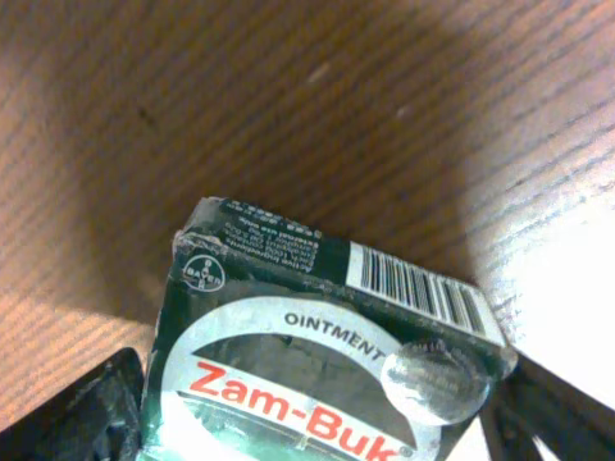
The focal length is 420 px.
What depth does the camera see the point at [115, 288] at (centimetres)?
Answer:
10.9cm
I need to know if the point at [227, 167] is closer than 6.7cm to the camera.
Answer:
No
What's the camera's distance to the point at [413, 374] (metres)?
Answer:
0.075m
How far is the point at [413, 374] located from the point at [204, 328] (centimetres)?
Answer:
3.9cm
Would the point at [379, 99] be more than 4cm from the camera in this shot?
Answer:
Yes
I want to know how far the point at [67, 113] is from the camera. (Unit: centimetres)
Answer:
9.3cm
